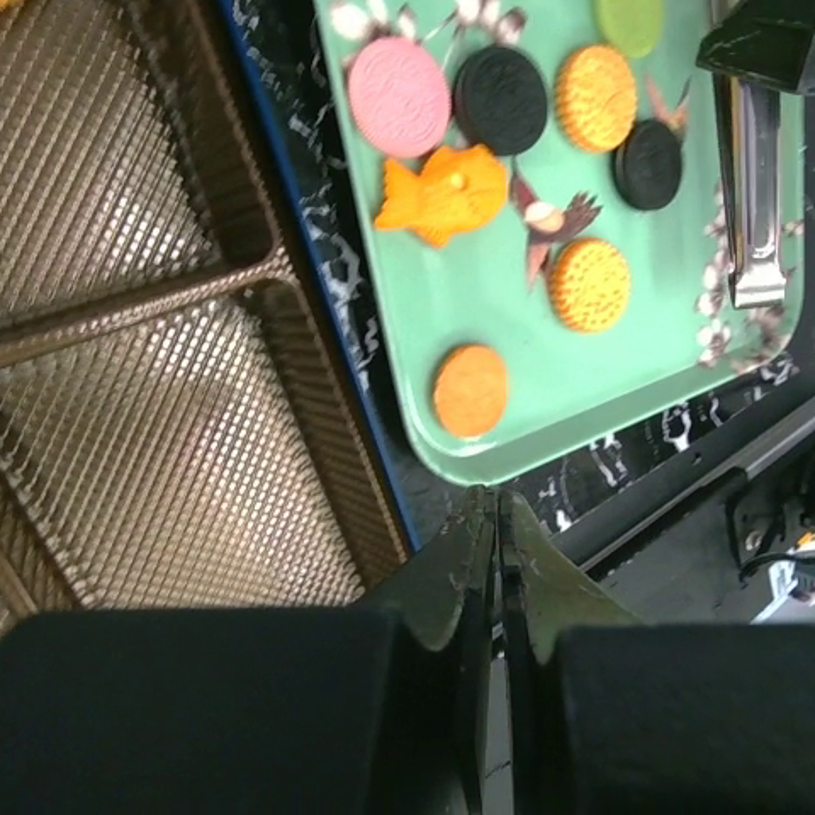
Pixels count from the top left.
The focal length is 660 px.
Were the wrist camera rolled upside down about its lens axis, would the black cookie at 500,94 show up to the left or right of the green cookie at 639,41?
1. left
2. right
Answer: 2. right
Splitting the photo into two halves along a vertical line through the gripper, is the green cookie at 639,41 found in the right or left part?
1. right
2. left
Answer: 1. right
